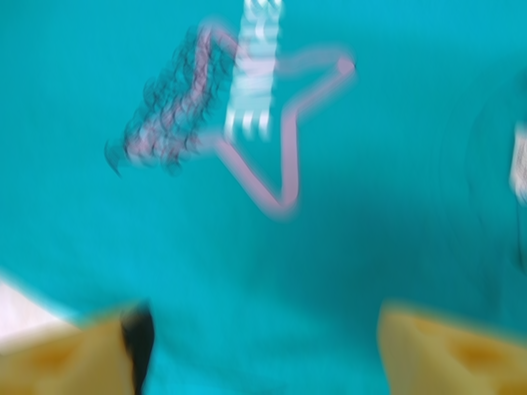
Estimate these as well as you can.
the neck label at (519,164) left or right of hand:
right
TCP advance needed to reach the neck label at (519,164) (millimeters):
117
